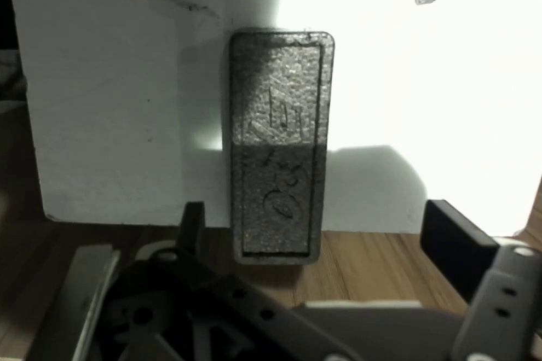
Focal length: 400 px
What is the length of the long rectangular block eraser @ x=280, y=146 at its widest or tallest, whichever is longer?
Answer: roughly 12.3 cm
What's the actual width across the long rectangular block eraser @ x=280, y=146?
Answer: roughly 5.0 cm
